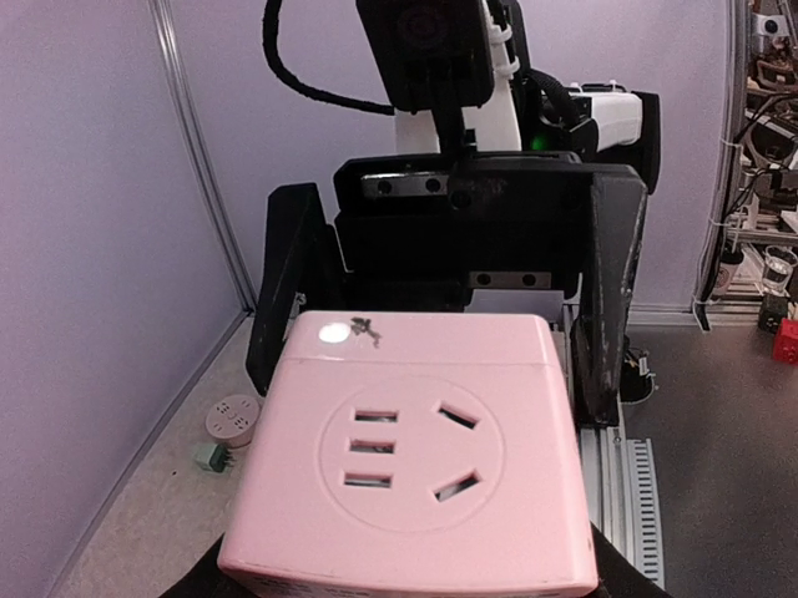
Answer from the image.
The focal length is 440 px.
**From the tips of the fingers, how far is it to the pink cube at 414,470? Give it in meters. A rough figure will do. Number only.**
0.04

